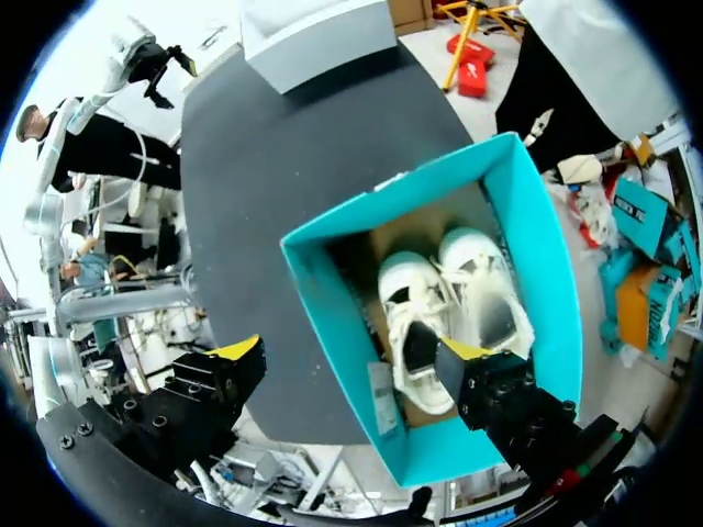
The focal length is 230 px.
Camera distance of the shoebox at (330, 318)? Answer: ~27.2 cm
Camera distance of the surface at (189, 422)? Answer: ~4.5 cm
Camera distance of the surface at (531, 261)? Answer: ~23.4 cm
Camera distance of the surface at (190, 346)? Answer: ~97.7 cm
Camera distance of the surface at (505, 373)? Answer: ~6.3 cm
Camera distance of the surface at (423, 294)? Answer: ~28.3 cm
